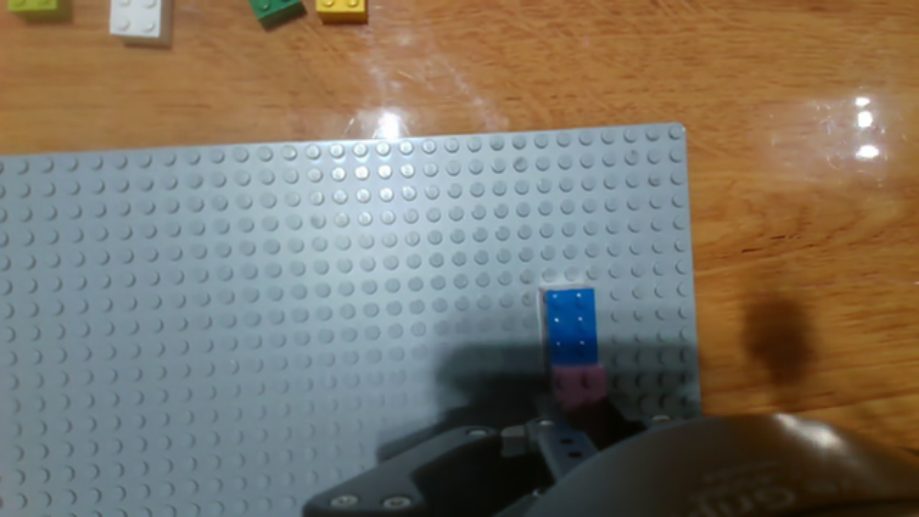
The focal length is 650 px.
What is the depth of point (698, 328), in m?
0.238
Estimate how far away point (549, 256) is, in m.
0.232
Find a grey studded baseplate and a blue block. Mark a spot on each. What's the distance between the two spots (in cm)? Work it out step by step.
Grey studded baseplate: pixel (269, 300), depth ≈ 22.4 cm
Blue block: pixel (569, 303), depth ≈ 21.9 cm
Offset across the image ≈ 10.3 cm
Depth offset = 22.4 − 21.9 = 0.5 cm
Total distance = √(offset across the image² + depth offset²) = √(10.3² + 0.5²) = 10.3 cm
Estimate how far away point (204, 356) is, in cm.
22.3
